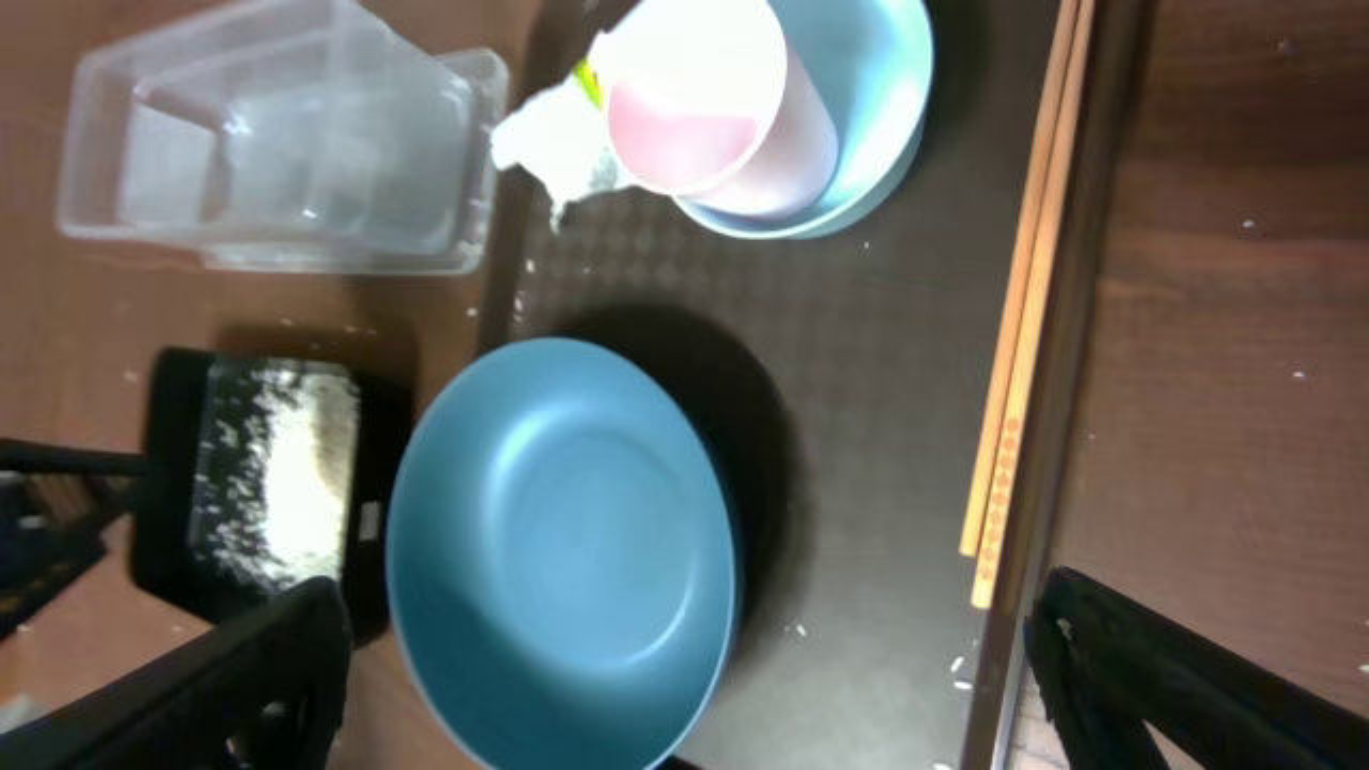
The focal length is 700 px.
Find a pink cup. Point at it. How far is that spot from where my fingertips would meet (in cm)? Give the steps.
Where the fingertips would meet: pixel (676, 636), depth ≈ 9.5 cm
Pink cup: pixel (719, 120), depth ≈ 25.1 cm
Ahead = object depth - fingertip depth = 25.1 - 9.5 = 15.6 cm
Right of the fingertips ≈ 1.5 cm
Down from the fingertips ≈ -12.9 cm
Straight-line distance = sqrt(ahead^2 + right^2 + down^2) = sqrt(15.6^2 + 1.5^2 + (-12.9)^2) = 20.3 cm
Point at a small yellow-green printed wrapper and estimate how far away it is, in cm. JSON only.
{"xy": [587, 78], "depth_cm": 34.2}
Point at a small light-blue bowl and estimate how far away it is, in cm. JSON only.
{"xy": [563, 578], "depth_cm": 36.6}
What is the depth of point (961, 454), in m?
0.272
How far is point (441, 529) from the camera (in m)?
0.374
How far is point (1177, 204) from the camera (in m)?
0.245
